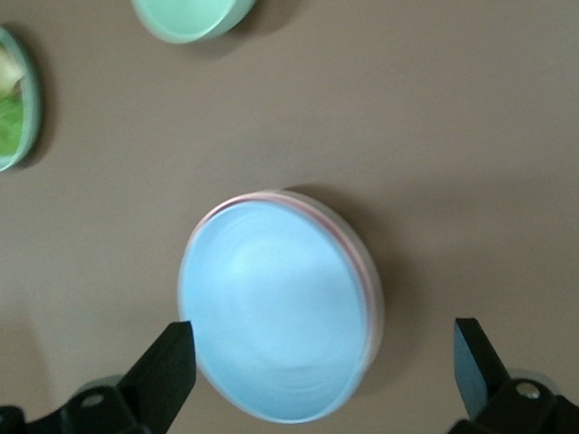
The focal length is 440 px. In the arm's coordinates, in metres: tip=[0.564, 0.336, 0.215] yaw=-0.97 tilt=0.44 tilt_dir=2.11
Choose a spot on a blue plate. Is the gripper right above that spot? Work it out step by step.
Blue plate: at (272, 320)
Spot straight below the gripper: (452, 217)
Gap right in the image ≈ -0.155 m
Gap up in the image ≈ -0.100 m
Image right, in the arm's axes = (cos(yaw), sin(yaw)) = (cos(-0.97), sin(-0.97)) = (0.565, -0.825)
Image up, in the arm's axes = (-sin(yaw), cos(yaw)) = (0.825, 0.565)
Move = gap right × image right + gap up × image up = -0.155 × (0.565, -0.825) + (-0.100) × (0.825, 0.565) = (-0.170, 0.071) m
Goal = tip + move = (0.564, 0.336) + (-0.170, 0.071) = (0.394, 0.407) m
Distance to move = √((-0.170)² + 0.071²) = 0.184 m
Lined up (within 0.02 m)? 0.184 ≥ 0.02, so no
